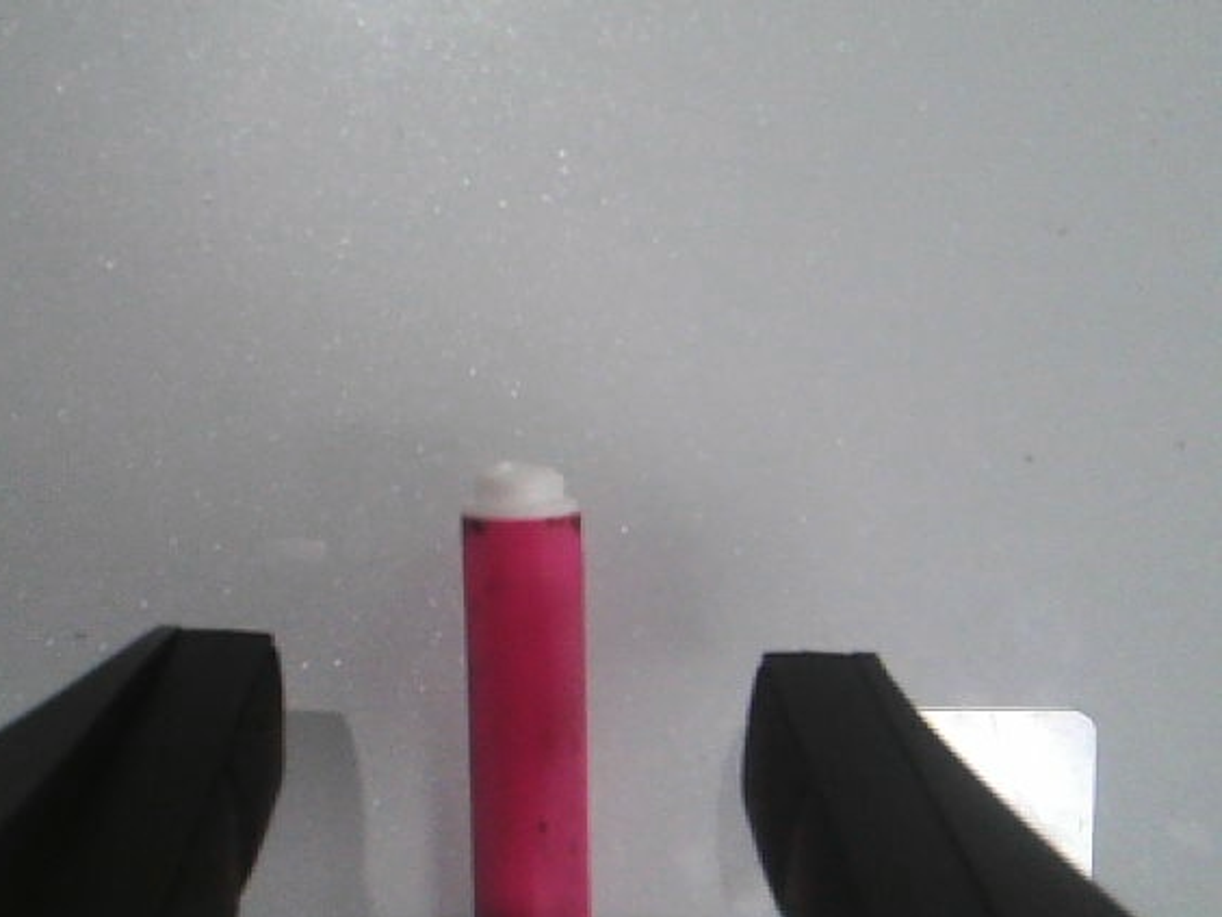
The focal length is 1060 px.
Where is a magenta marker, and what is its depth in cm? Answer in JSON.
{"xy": [521, 525], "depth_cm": 13.6}
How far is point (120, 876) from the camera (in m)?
0.077
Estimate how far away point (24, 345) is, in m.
0.146
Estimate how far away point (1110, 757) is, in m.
0.151
